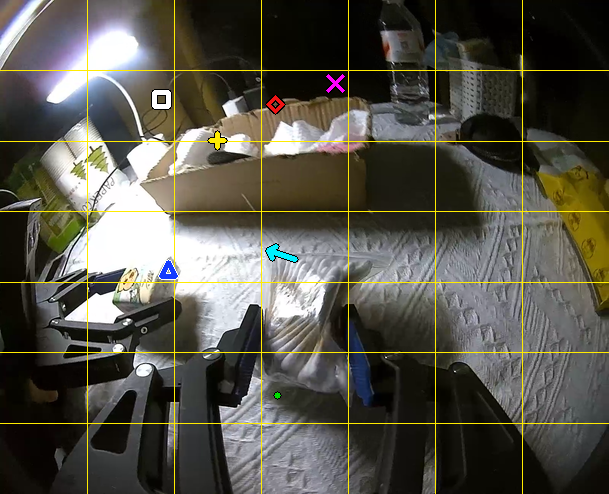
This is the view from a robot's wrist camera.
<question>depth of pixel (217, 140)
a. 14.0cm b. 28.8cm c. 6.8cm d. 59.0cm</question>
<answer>b</answer>
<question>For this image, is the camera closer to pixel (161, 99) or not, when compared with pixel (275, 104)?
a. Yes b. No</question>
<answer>b</answer>
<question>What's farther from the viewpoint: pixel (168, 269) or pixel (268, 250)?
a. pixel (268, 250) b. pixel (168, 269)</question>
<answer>a</answer>
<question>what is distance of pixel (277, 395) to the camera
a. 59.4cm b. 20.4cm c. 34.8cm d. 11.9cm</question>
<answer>d</answer>
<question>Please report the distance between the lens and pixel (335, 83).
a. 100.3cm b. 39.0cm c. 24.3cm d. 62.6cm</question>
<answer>b</answer>
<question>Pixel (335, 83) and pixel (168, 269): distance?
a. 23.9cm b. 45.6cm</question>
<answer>b</answer>
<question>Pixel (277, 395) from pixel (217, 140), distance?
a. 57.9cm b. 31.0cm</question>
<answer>b</answer>
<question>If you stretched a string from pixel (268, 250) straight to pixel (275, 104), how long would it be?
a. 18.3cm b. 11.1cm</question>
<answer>a</answer>
